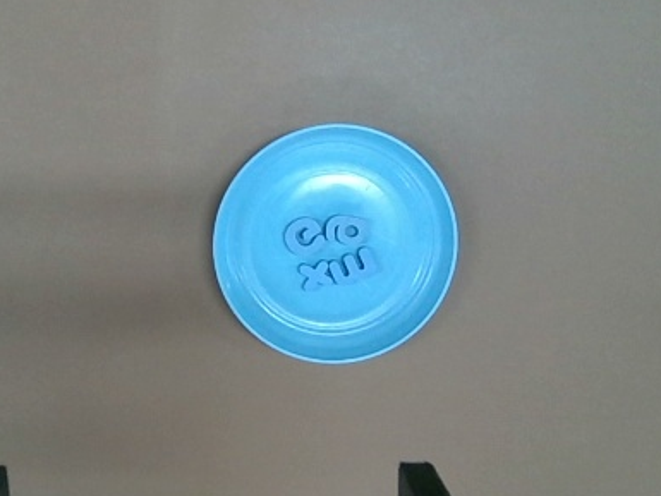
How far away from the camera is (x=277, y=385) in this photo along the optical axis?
58.5 cm

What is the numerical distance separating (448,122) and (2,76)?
14.44 inches

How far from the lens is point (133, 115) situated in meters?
0.527

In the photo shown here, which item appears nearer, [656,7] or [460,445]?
[656,7]

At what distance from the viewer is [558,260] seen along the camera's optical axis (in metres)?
0.588

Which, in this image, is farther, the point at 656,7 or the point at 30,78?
the point at 656,7

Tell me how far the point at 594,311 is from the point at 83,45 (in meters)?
0.484

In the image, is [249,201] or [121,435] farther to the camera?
[121,435]

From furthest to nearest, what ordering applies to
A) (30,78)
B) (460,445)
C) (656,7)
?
(460,445) → (656,7) → (30,78)

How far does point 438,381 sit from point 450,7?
1.031 feet

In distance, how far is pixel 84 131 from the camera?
0.525 m

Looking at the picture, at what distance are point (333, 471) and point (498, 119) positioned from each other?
338 millimetres

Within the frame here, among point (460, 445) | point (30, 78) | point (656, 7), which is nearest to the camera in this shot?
point (30, 78)

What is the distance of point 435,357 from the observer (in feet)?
1.951

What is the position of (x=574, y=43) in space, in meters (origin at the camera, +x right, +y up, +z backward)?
(0.193, 0.164, -0.554)

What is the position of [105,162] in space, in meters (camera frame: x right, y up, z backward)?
(-0.186, 0.071, -0.532)

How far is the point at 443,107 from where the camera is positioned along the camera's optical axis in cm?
55.3

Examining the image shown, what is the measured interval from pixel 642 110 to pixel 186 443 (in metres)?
0.478

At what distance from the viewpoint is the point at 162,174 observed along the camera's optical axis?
1.768 feet

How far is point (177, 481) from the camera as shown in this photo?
59.4cm

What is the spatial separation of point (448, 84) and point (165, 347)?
32.4cm

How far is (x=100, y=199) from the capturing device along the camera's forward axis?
1.763ft

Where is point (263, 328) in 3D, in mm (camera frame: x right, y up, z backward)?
(-57, -67, -554)
